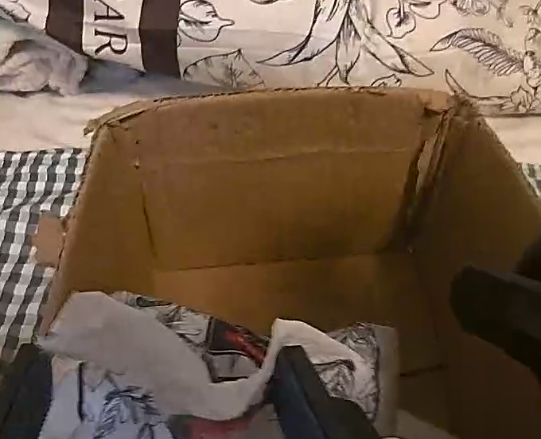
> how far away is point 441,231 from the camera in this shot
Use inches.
12.8 inches
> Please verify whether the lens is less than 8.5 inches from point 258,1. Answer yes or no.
No
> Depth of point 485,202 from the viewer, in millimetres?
269 millimetres
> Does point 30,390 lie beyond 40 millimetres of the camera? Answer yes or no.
Yes
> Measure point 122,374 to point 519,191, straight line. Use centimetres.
21.3 centimetres
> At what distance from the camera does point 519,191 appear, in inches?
9.3 inches
